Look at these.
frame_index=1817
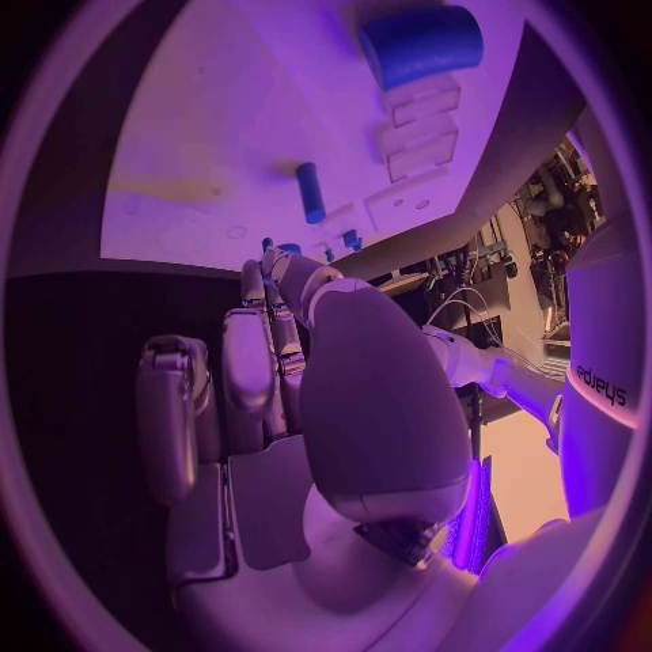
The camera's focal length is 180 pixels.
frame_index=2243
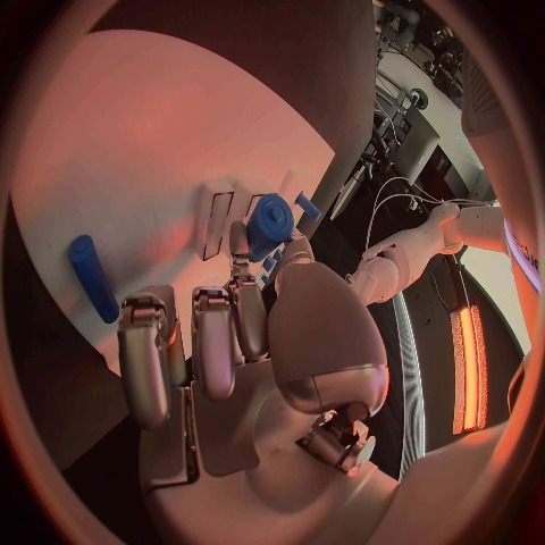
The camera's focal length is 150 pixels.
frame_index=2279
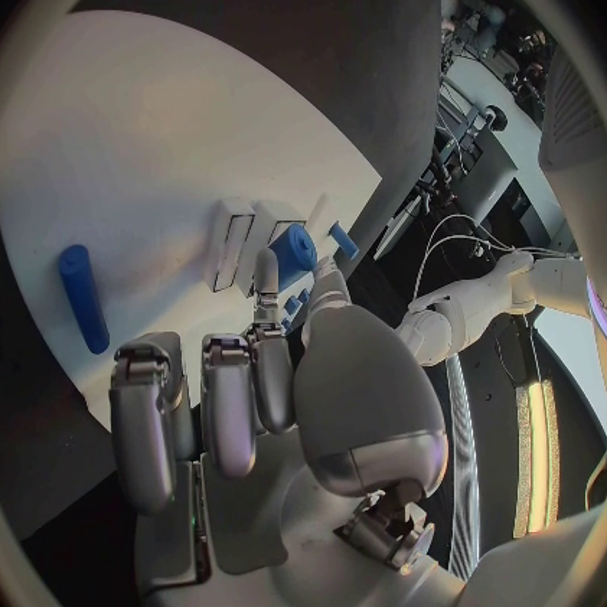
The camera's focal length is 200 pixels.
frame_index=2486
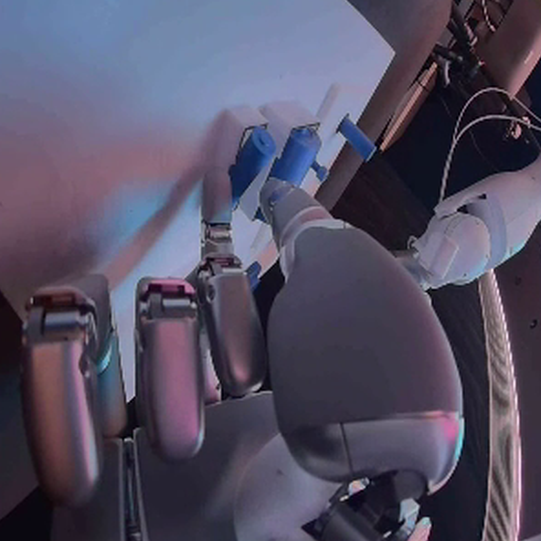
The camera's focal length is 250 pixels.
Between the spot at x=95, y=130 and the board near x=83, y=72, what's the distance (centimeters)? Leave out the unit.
1.8

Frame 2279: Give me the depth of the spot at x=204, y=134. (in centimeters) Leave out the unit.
7.2

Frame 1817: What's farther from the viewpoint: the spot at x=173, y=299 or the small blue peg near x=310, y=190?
spot at x=173, y=299

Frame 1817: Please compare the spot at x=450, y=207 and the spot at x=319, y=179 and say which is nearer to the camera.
spot at x=319, y=179

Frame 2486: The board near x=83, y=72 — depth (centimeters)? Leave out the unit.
4.7

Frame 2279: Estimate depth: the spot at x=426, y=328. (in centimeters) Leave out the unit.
30.1

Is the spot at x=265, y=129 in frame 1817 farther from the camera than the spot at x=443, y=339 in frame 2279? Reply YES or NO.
NO.

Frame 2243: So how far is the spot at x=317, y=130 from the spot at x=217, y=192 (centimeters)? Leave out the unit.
15.8

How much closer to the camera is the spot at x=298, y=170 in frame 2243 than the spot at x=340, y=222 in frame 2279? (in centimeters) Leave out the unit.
9.0

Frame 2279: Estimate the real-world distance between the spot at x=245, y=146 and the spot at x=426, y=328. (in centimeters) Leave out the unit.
33.9

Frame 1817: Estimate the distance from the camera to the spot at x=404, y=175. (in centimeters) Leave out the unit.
14.6

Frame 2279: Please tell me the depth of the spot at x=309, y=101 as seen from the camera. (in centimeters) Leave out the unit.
10.0

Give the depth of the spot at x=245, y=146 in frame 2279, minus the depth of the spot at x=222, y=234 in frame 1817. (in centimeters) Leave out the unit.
-9.5

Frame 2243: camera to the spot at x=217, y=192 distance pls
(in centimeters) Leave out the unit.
9.4

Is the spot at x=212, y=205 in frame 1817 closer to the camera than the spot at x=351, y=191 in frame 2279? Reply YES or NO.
YES.

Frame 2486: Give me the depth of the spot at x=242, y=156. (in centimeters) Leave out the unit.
11.5

